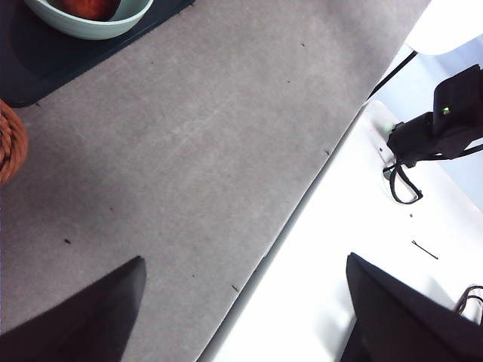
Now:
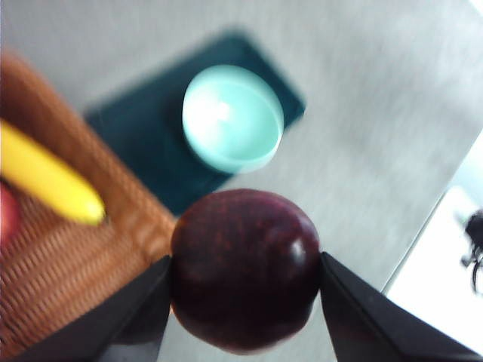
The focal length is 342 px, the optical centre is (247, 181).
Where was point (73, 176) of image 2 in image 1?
out of view
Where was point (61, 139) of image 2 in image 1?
out of view
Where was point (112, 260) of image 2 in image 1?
out of view
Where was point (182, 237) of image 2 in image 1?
moved
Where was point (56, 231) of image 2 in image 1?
out of view
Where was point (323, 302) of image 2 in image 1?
on the gripper
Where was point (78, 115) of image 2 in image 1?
out of view
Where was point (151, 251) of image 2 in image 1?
out of view
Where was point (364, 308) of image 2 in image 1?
on the gripper
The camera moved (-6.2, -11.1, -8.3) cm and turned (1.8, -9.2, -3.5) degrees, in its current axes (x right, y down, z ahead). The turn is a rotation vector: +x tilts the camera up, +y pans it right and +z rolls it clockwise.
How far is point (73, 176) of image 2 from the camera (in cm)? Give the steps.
Match in image 1: out of view, so can't triangulate
Depth by eye ≈ 33.2 cm
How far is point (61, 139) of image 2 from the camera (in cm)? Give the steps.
Match in image 1: out of view, so can't triangulate
Depth by eye ≈ 33.9 cm
